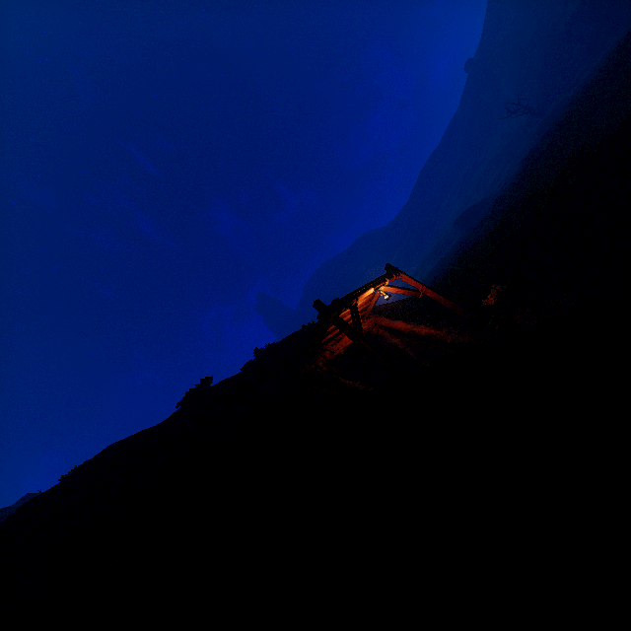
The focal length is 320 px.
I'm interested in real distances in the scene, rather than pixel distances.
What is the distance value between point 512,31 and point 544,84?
824 inches

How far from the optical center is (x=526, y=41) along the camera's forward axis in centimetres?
5422

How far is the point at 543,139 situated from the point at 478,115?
58862mm

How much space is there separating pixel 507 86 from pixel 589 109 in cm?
5667

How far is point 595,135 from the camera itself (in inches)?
712

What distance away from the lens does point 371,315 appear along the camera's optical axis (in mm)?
13320

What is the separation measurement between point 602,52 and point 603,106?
29.8 meters

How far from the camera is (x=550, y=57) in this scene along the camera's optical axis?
1839 inches

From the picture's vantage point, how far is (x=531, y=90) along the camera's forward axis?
53188 millimetres

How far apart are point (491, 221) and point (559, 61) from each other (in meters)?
37.5

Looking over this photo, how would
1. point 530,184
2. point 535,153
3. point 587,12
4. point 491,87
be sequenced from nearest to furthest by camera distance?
point 530,184, point 535,153, point 587,12, point 491,87

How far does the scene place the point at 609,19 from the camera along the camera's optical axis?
1399 inches

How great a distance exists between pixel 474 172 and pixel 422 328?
8040 centimetres

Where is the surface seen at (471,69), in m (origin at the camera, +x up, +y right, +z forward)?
(61.21, 38.88, 78.50)

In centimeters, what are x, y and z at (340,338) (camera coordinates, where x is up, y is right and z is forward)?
(-86, 93, 1167)

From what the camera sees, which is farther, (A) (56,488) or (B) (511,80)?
(B) (511,80)

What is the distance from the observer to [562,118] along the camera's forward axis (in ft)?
96.4

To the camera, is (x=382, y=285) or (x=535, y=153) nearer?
(x=382, y=285)

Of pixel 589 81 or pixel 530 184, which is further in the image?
pixel 589 81

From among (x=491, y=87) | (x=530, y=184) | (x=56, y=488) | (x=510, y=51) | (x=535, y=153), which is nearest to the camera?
(x=56, y=488)

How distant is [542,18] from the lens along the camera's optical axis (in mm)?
50688

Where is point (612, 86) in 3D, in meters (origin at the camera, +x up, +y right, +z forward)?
(14.03, 18.20, 19.31)

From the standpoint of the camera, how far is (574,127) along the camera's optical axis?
20.5m
